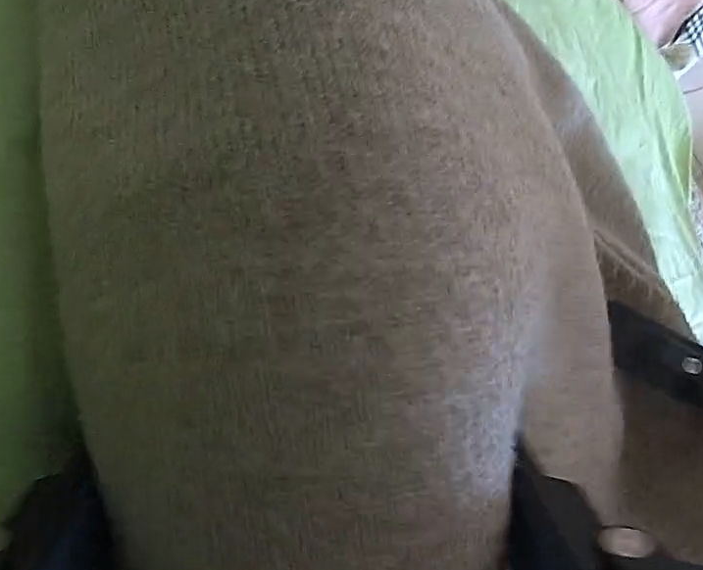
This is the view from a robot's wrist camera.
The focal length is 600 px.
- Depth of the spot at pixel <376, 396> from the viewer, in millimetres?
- Maybe 85 millimetres.
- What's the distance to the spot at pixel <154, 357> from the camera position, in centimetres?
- Somewhere near 8.6 centimetres.
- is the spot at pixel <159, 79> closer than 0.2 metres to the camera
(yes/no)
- yes
